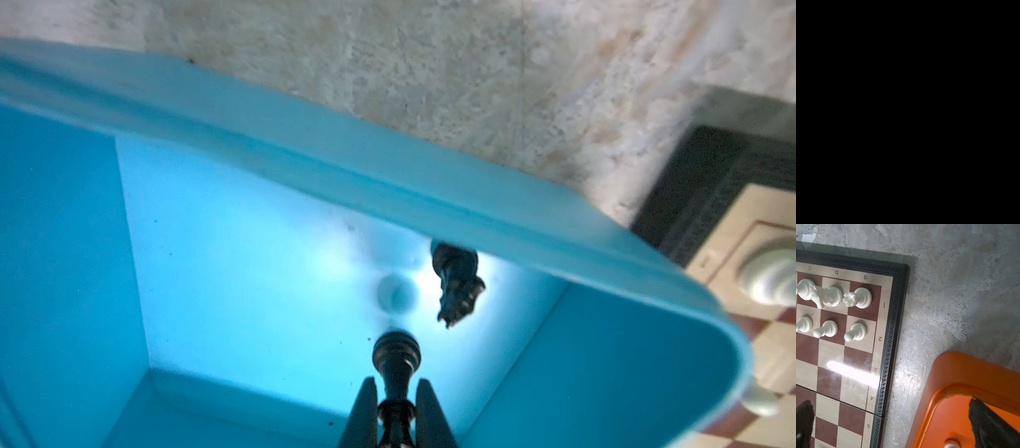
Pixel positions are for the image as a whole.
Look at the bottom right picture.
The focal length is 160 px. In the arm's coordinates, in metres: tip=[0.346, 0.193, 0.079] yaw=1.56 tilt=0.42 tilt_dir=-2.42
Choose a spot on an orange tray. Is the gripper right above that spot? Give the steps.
Orange tray: pixel (999, 375)
Spot straight below the gripper: (908, 359)
Error right in the image ≈ 0.074 m
Error up in the image ≈ 0.005 m (as if seen from straight overhead; perspective puts the point's pixel below the landing spot)
Image right, in the arm's axes = (cos(yaw), sin(yaw)) = (cos(1.56), sin(1.56)) = (0.011, 1.000)
Image up, in the arm's axes = (-sin(yaw), cos(yaw)) = (-1.000, 0.011)
Move = error right · image right + error up · image up = 0.074 · (0.011, 1.000) + 0.005 · (-1.000, 0.011) = (-0.004, 0.074) m
New position = tip + move = (0.346, 0.193) + (-0.004, 0.074) = (0.342, 0.267) m
Length of the move = √((-0.004)² + 0.074²) = 0.074 m
Lined up (within 0.02 m)? 0.074 ≥ 0.02, so no
